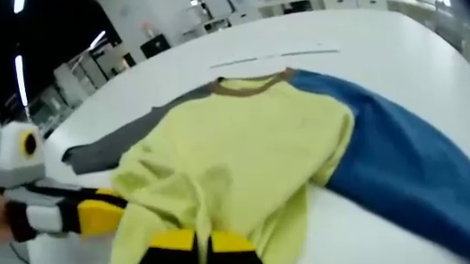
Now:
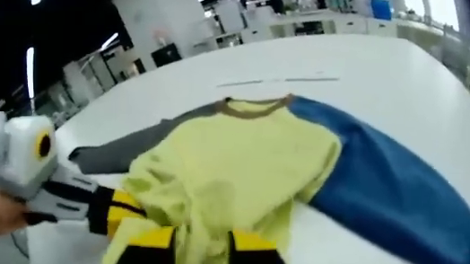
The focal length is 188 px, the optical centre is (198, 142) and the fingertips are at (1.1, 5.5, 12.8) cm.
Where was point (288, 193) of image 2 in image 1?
[300, 176]
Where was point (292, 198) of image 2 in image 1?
[306, 181]
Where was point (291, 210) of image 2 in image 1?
[307, 194]
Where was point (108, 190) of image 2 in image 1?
[91, 190]
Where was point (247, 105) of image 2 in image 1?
[242, 83]
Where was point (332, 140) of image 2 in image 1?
[343, 112]
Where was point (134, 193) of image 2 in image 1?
[127, 191]
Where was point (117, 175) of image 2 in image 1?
[108, 172]
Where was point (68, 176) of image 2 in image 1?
[52, 179]
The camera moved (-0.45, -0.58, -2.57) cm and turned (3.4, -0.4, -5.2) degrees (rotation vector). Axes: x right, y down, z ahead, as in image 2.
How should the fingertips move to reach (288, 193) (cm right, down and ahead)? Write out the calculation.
Same point in image 1: (300, 176)
Lens distortion: too large to triangulate
Estimated depth ≈ 13.1 cm
Right of the camera ≈ 6.9 cm
Down from the camera ≈ 4.0 cm
Offset = (right, down, depth) − fingertips = (6.9, 4.0, 13.1) − (1.1, 5.5, 12.8) = (5.8, -1.5, 0.3) cm
If I closed now, would that point be between the fingertips? no
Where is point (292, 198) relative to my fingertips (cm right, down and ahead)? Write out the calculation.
Same point in image 1: (306, 181)
Lens distortion: noticeable, but triangulation still works here
With the camera's turn undone = (306, 181) rotated by (-3.4, 0.4, 5.2) degrees = (305, 203)
Disparity in x = 305 − 292 = 13 px
Pixels from centre = 305 − 198 = 107 px
Depth = (focal length × move right − pixels from centre × move ahead) / disparity = (188 × (-0.45) − 107 × (-2.57)) / 13 = (-84.6 − (-274.99)) / 13 = 190.39 / 13 = 14.6 cm
Right of the camera ≈ 8.3 cm
Down from the camera ≈ 4.9 cm
Offset = (right, down, depth) − fingertips = (8.3, 4.9, 14.6) − (1.1, 5.5, 12.8) = (7.2, -0.6, 1.8) cm
If I closed now, would that point be between the fingertips? no
